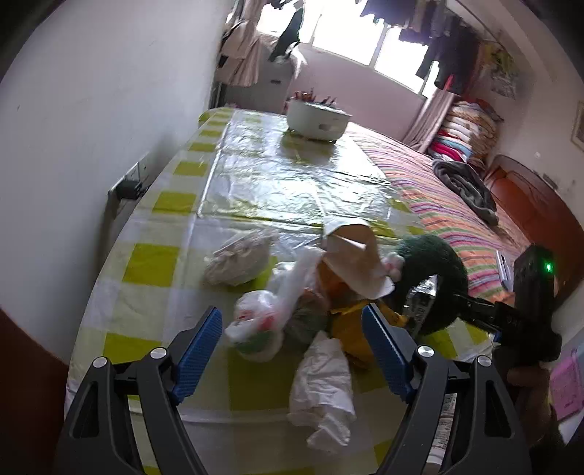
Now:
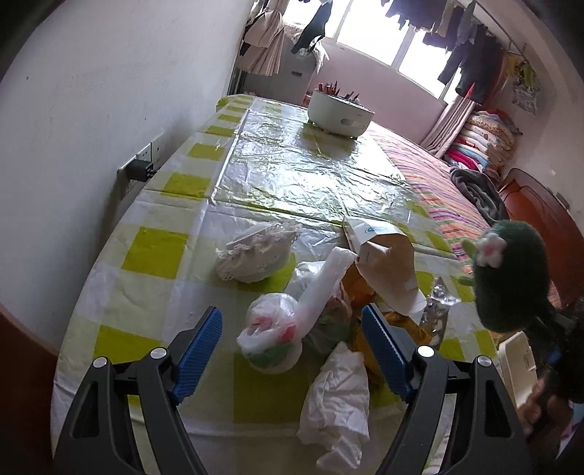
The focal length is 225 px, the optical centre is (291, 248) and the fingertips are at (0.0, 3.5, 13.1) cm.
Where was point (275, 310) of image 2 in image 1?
[255, 303]
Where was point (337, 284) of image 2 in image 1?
[309, 279]
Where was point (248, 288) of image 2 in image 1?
[236, 290]
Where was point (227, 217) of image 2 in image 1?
[213, 228]
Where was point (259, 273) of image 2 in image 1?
[242, 276]
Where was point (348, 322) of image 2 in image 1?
[325, 313]
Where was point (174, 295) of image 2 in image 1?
[171, 301]
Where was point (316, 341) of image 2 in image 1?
[298, 332]
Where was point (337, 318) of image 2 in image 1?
[314, 309]
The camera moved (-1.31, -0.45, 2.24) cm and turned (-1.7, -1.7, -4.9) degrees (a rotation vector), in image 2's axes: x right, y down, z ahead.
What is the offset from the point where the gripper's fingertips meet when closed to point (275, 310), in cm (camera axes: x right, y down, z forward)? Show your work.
Same point in image 1: (255, 303)
Lens distortion: small
Corrected for the turn = (255, 303) rotated by (1.7, 1.7, 4.9) degrees = (258, 293)
Disparity in x = 258 − 275 = -17 px
Pixels from centre = 258 − 291 = -33 px
Depth = (focal length × move right − pixels from centre × move ahead) / disparity = (225 × (-1.31) − (-33) × 2.24) / (-17) = (-294.75 − (-73.92)) / (-17) = -220.83 / (-17) = 13.0 cm
Right of the camera = (x − centre x) × depth / focal length = (275 − 291) × 13.0 / 225 = -0.9 cm
Down from the camera = (y − centre y) × depth / focal length = (310 − 248) × 13.0 / 225 = 3.6 cm
From the fingertips = (right, down, depth) − fingertips = (-0.9, 3.6, 13.0) − (0.0, 3.5, 13.1) = (-0.9, 0.1, -0.1) cm
Between the fingers? yes
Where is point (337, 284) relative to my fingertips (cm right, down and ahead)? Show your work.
Same point in image 1: (309, 279)
Lens distortion: small
Corrected for the turn = (309, 279) rotated by (1.7, 1.7, 4.9) degrees = (313, 274)
Disparity in x = 313 − 337 = -24 px
Pixels from centre = 313 − 291 = 22 px
Depth = (focal length × move right − pixels from centre × move ahead) / disparity = (225 × (-1.31) − 22 × 2.24) / (-24) = (-294.75 − 49.28) / (-24) = -344.03 / (-24) = 14.3 cm
Right of the camera = (x − centre x) × depth / focal length = (337 − 291) × 14.3 / 225 = 2.9 cm
Down from the camera = (y − centre y) × depth / focal length = (284 − 248) × 14.3 / 225 = 2.3 cm
From the fingertips = (right, down, depth) − fingertips = (2.9, 2.3, 14.3) − (0.0, 3.5, 13.1) = (2.9, -1.2, 1.2) cm
Between the fingers? maybe
